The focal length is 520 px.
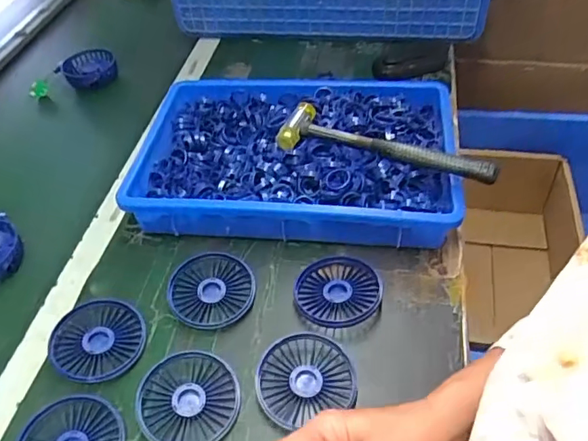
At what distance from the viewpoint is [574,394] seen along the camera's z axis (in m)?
0.274

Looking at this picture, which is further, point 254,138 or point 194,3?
point 194,3

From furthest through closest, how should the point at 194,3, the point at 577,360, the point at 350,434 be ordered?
the point at 194,3, the point at 350,434, the point at 577,360

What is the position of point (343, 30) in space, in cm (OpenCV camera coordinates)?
(8.4, -32.2, 88.4)

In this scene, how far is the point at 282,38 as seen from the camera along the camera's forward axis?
89.5 centimetres

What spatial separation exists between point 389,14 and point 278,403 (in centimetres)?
65.7

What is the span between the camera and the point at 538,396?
29.4cm

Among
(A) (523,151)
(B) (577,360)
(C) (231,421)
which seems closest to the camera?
(B) (577,360)

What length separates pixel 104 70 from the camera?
0.858m

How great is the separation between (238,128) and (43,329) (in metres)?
0.331

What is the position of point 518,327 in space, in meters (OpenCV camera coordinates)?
(0.182, 0.087, 0.423)

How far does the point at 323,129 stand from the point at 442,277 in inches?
8.26

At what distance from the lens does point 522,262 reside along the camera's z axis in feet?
3.359

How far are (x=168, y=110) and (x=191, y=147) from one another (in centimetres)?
5.6

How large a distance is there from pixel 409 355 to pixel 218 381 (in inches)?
7.05

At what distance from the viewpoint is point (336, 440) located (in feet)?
1.206

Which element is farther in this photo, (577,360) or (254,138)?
(254,138)

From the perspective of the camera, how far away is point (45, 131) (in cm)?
90.7

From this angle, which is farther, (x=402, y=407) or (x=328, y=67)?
(x=328, y=67)

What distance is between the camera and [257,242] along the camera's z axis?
0.586 m

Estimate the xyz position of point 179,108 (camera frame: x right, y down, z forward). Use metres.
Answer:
(-0.151, -0.148, 0.687)

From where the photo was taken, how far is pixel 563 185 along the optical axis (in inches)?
39.31

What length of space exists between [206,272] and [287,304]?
0.308 feet
